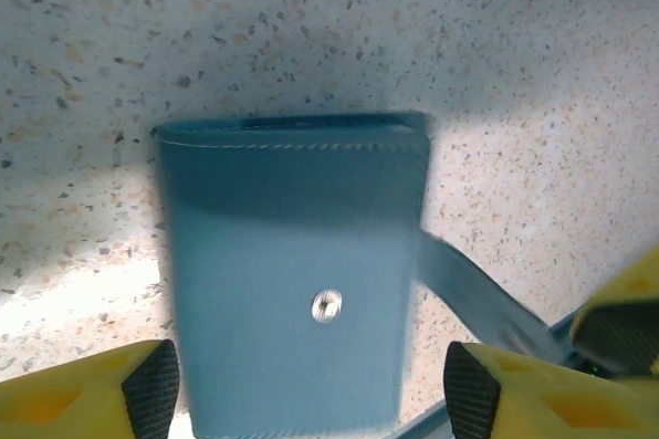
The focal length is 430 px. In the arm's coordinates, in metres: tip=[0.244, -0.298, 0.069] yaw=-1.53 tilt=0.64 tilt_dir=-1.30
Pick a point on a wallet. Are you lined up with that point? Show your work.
Wallet: pixel (294, 211)
Going straight down, the gripper lands at: (228, 285)
Error right in the picture ≈ 0.019 m
Error up in the picture ≈ 0.021 m
Picture right, in the arm's axes = (cos(yaw), sin(yaw)) = (cos(-1.53), sin(-1.53)) = (0.041, -0.999)
Picture up, in the arm's axes = (-sin(yaw), cos(yaw)) = (0.999, 0.041)
Move = error right × picture right + error up × picture up = 0.019 × (0.041, -0.999) + 0.021 × (0.999, 0.041) = (0.022, -0.018) m
Target = tip + move = (0.244, -0.298) + (0.022, -0.018) = (0.266, -0.316) m
Length of the move = √(0.022² + (-0.018)²) = 0.028 m
Lined up (within 0.02 m)? 0.028 ≥ 0.02, so no
